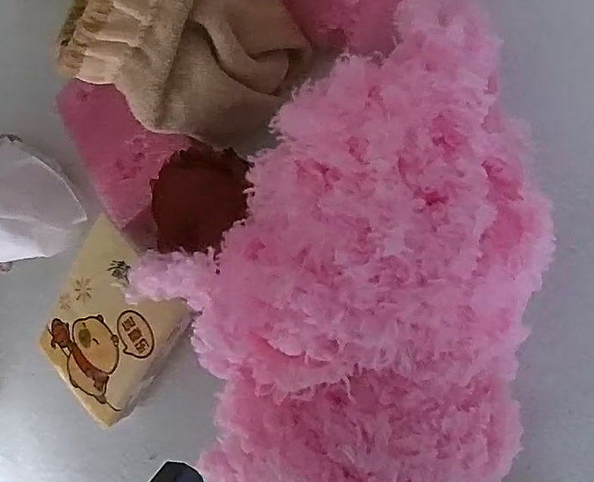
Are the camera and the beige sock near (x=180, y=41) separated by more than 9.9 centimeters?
yes
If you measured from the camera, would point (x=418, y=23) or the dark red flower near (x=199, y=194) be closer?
point (x=418, y=23)
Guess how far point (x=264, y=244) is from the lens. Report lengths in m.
0.126
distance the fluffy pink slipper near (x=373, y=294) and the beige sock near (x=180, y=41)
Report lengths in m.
0.093
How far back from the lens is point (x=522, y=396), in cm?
15.6
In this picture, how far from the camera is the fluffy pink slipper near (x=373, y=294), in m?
0.113
